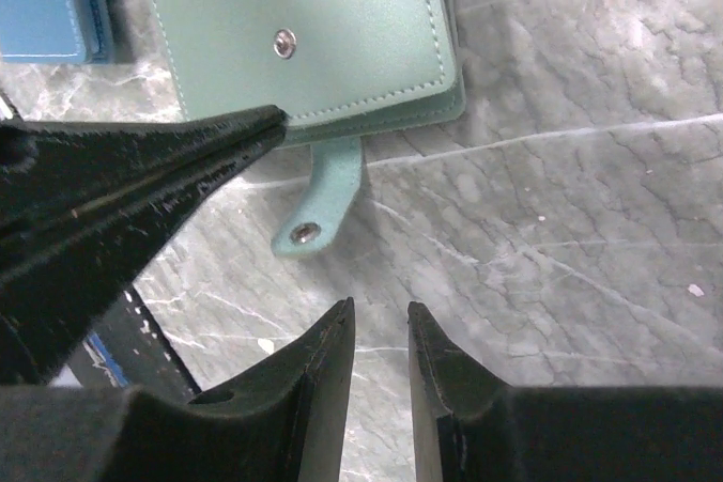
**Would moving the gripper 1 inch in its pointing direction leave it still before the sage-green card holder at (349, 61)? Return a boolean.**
true

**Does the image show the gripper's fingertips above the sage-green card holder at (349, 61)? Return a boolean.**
false

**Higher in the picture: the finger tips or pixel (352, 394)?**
the finger tips

